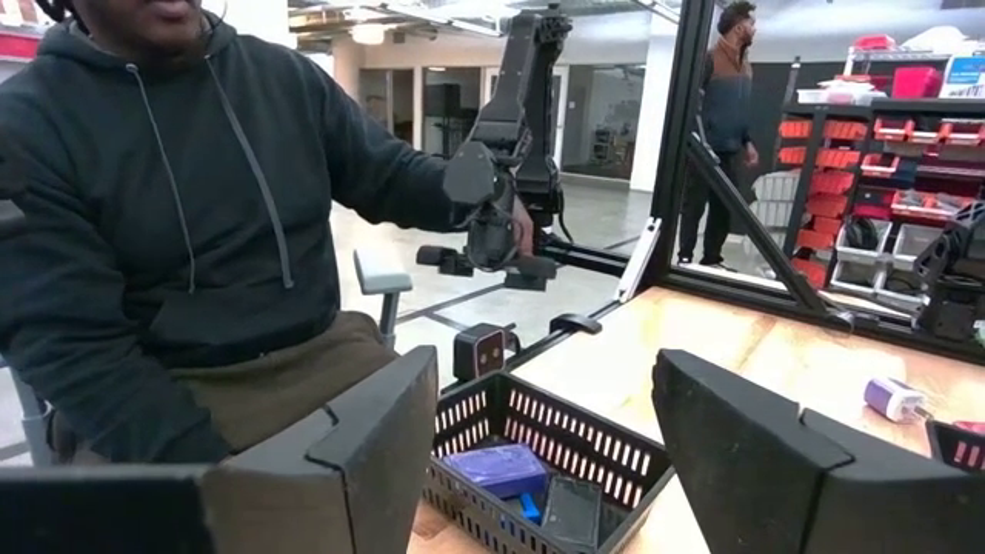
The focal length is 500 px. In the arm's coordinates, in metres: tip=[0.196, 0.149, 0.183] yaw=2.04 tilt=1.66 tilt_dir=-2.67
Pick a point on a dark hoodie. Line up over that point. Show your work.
Dark hoodie: at (185, 200)
Spot straight below the gripper: below the image
Error right in the image ≈ -0.284 m
Error up in the image ≈ 0.340 m
Image right, in the arm's axes = (cos(yaw), sin(yaw)) = (cos(2.04), sin(2.04)) = (-0.452, 0.892)
Image up, in the arm's axes = (-sin(yaw), cos(yaw)) = (-0.892, -0.452)
Move = error right × image right + error up × image up = -0.284 × (-0.452, 0.892) + 0.340 × (-0.892, -0.452) = (-0.175, -0.407) m
Goal = tip + move = (0.196, 0.149) + (-0.175, -0.407) = (0.021, -0.258) m
Length of the move = √((-0.175)² + (-0.407)²) = 0.443 m
Lined up before the move (within 0.02 m)? 0.443 ≥ 0.02, so no
